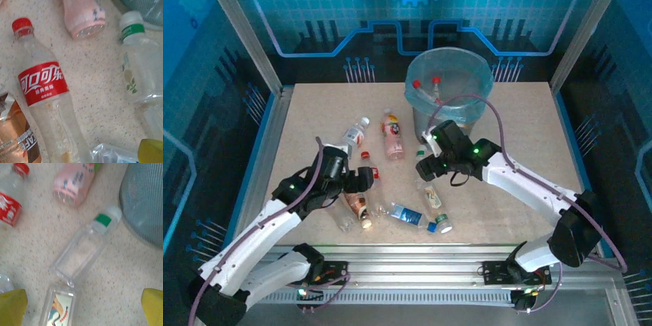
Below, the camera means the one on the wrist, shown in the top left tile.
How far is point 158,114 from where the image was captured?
0.282m

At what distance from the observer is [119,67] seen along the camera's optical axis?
341 mm

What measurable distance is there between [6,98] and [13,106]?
13 mm

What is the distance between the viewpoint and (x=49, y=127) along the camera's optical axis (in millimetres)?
220

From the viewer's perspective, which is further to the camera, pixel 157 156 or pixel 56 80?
pixel 56 80

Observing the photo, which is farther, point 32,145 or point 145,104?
point 145,104

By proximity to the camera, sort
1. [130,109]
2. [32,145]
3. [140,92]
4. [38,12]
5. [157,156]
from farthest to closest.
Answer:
[130,109] → [38,12] → [140,92] → [32,145] → [157,156]

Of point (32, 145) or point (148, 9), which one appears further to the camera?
point (148, 9)

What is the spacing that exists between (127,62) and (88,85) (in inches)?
3.00

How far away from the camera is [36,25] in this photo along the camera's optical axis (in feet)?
0.980

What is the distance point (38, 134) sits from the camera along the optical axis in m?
0.258

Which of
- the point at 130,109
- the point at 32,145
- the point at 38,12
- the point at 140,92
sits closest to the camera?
the point at 32,145

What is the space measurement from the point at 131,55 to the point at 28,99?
18.4cm

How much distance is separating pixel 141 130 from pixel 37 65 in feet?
0.727

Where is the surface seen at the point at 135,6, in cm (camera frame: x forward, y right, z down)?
(34.6, 10.1, -14.2)

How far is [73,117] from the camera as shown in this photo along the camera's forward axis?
238mm

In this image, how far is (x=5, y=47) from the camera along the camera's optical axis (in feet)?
0.887

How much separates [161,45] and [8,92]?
330 millimetres

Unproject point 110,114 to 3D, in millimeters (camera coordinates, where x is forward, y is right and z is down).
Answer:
(310, 50, 57)

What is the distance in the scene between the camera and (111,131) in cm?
30.3

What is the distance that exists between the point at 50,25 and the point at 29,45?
0.083m

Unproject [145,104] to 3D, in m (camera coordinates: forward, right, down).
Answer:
(0.321, 0.111, 0.041)

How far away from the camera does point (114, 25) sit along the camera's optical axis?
1.185 feet
